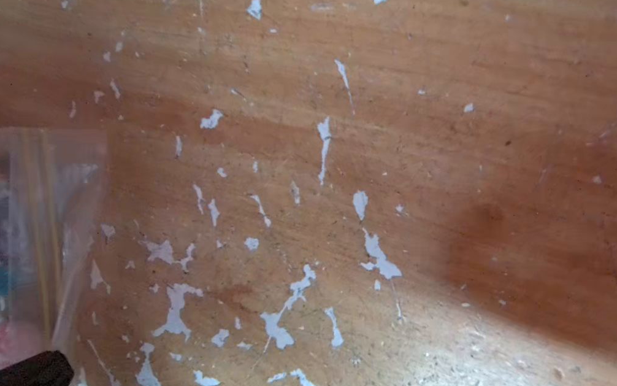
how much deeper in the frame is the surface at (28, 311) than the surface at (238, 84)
Around 5.1 centimeters.
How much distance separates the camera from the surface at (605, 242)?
Around 11.0 centimeters.
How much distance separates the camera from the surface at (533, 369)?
Around 12.2 centimeters.
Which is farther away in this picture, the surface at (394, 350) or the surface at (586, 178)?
The surface at (394, 350).
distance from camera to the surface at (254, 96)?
Around 17.4 centimeters.
